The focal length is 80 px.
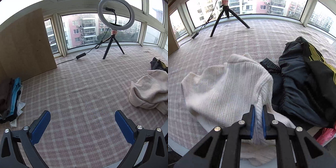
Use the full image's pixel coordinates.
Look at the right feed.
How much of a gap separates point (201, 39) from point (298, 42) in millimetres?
446

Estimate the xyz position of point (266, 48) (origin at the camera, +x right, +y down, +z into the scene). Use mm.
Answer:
(47, -117, 242)

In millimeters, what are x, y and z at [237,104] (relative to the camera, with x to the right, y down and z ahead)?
(-28, 38, 142)

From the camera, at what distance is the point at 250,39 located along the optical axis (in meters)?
0.27

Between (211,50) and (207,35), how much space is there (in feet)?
0.59

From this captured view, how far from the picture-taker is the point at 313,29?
1.121 ft

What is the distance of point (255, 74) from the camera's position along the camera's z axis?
5.49 inches

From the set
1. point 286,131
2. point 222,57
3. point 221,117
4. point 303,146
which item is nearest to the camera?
point 303,146

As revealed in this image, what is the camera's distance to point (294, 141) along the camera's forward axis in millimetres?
52

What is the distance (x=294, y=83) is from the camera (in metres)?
0.14

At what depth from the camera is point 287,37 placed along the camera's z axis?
27.0 centimetres

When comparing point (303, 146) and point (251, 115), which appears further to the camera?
point (251, 115)

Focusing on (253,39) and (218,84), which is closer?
(218,84)

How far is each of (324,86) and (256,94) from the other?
0.438ft

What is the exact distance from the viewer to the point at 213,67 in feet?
0.58

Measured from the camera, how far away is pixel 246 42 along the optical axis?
0.26 m

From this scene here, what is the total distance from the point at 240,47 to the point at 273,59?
0.12 meters
